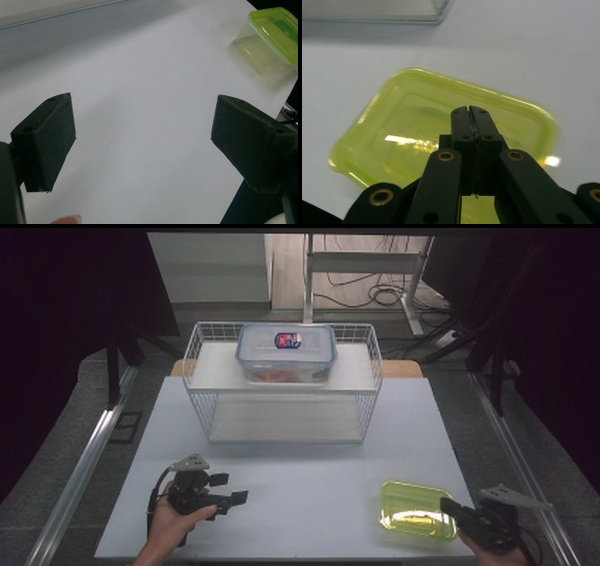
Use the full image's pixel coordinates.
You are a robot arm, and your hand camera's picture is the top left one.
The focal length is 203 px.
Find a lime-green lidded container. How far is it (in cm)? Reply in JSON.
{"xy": [283, 33], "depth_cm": 31.7}
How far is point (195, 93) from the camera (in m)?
0.257
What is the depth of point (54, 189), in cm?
14.9
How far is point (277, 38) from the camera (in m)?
0.299
